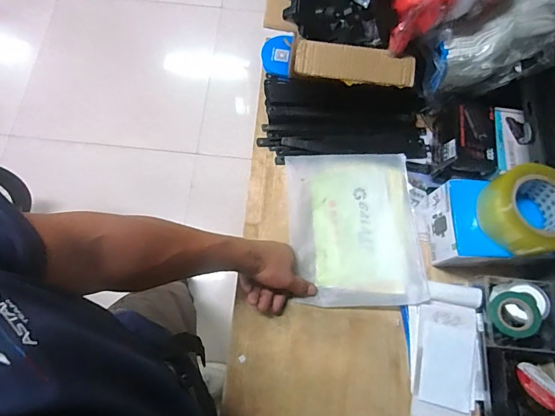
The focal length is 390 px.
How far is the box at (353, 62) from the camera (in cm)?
62.5
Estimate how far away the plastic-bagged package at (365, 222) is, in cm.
64.5
